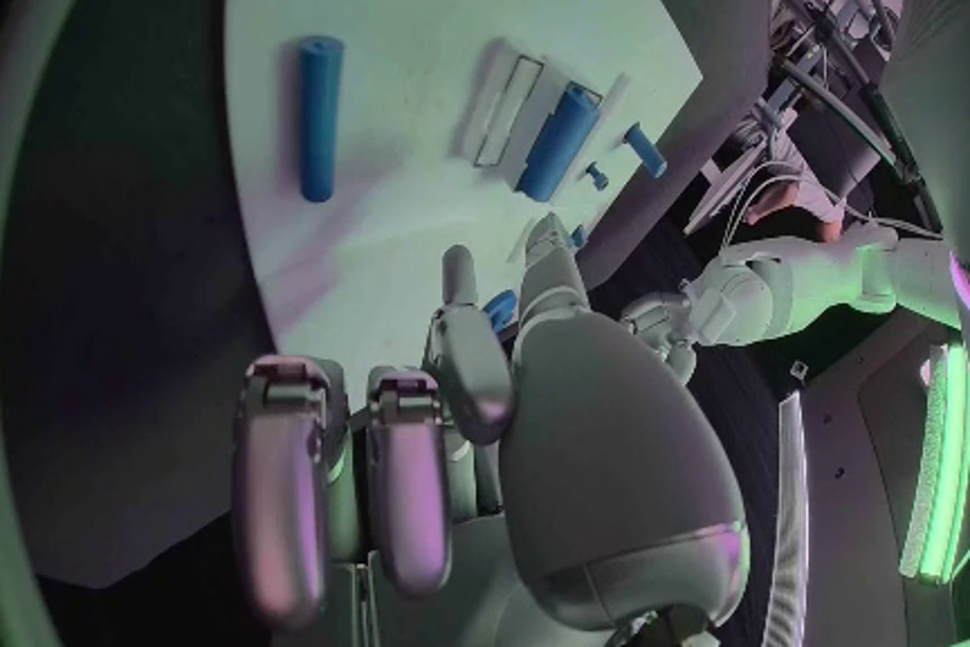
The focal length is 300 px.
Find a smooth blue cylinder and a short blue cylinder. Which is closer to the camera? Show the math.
Smooth blue cylinder: pixel (575, 113), depth: about 14.3 cm
Short blue cylinder: pixel (636, 140), depth: about 23.5 cm
Depths: 14.3 < 23.5
Answer: smooth blue cylinder
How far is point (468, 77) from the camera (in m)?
0.119
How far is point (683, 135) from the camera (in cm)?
36.0
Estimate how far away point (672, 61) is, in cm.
20.1
